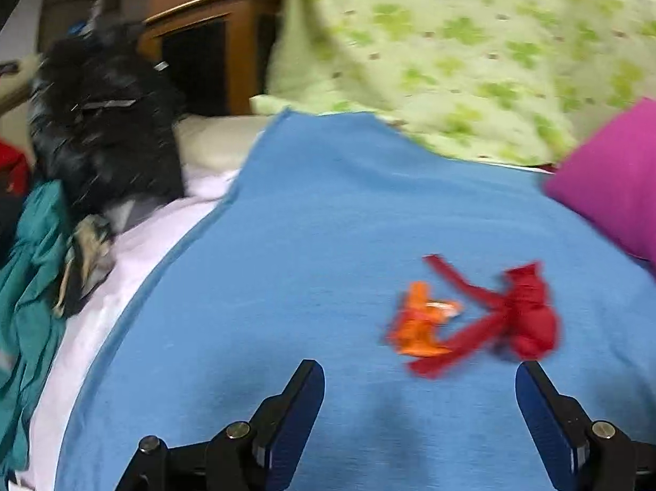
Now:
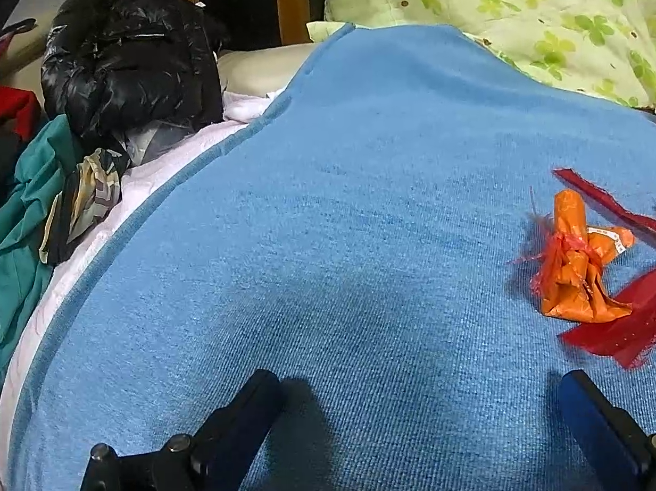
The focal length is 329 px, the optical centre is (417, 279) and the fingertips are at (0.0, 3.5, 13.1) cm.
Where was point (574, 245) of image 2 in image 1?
[413, 316]
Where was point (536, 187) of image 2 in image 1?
[411, 271]
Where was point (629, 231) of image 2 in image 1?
[461, 301]
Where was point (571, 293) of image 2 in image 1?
[411, 342]
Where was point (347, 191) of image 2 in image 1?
[287, 278]
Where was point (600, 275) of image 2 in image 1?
[434, 330]
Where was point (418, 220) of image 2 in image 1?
[331, 300]
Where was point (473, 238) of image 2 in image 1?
[363, 312]
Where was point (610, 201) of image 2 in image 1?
[459, 277]
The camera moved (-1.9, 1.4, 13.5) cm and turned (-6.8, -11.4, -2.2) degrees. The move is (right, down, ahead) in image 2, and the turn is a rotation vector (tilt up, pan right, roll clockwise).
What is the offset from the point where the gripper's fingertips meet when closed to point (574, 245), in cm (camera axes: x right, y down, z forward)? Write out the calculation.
Same point in image 1: (413, 316)
Lens distortion: too large to triangulate
Estimated depth ≈ 13.6 cm
Right of the camera ≈ 7.1 cm
Down from the camera ≈ -1.5 cm
From the fingertips = (right, down, depth) − fingertips = (7.1, -1.5, 13.6) − (0.0, 3.5, 13.1) = (7.1, -5.0, 0.5) cm
Would the fingertips close on that exact spot? no
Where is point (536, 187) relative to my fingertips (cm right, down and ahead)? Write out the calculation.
Same point in image 1: (411, 271)
Lens distortion: too large to triangulate
Estimated depth ≈ 20.5 cm
Right of the camera ≈ 8.0 cm
Down from the camera ≈ -6.2 cm
From the fingertips = (right, down, depth) − fingertips = (8.0, -6.2, 20.5) − (0.0, 3.5, 13.1) = (8.0, -9.7, 7.4) cm
Would the fingertips close on that exact spot? no
